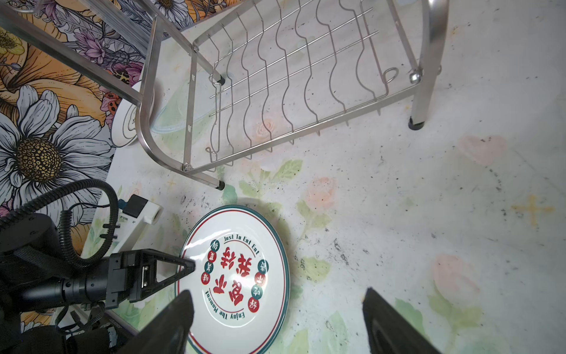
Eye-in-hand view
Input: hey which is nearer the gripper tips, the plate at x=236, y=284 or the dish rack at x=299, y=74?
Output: The plate.
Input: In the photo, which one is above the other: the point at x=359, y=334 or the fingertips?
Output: The fingertips.
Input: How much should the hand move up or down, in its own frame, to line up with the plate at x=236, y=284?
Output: 17.5 cm down.
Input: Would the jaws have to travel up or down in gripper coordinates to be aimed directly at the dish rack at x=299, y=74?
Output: Up.
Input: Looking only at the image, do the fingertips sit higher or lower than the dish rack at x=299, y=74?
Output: Lower.
